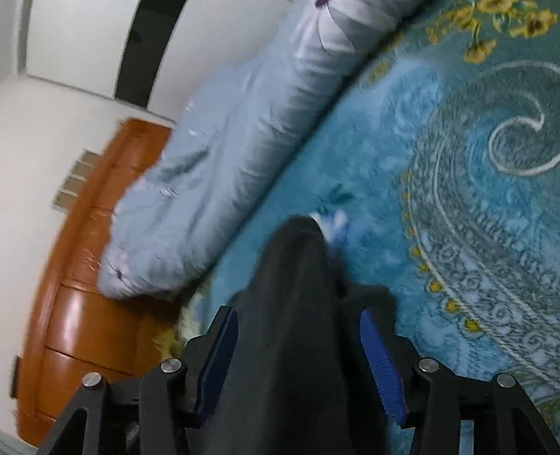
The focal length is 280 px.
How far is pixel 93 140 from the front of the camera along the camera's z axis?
1.359m

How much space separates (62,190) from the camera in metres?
1.133

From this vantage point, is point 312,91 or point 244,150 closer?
point 312,91

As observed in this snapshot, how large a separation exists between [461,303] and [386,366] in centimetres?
6.8

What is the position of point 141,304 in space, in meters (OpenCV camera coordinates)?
(-0.541, 0.292, 0.956)

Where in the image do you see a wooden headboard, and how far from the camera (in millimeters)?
(72,313), 803 millimeters

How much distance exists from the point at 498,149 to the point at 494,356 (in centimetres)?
10.6

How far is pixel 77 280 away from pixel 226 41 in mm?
1383

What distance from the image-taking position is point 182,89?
1518 millimetres

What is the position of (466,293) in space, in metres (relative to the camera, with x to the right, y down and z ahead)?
(0.091, 0.031, 0.110)

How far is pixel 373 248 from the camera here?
0.612 ft

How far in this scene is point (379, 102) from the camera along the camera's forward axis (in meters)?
0.230

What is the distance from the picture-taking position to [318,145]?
0.326 metres

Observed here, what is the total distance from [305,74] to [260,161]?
0.484ft

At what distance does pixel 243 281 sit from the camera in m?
0.423

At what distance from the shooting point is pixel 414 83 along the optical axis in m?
0.190

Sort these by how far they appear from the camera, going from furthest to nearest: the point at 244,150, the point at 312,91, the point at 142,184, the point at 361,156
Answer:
the point at 142,184 → the point at 244,150 → the point at 312,91 → the point at 361,156
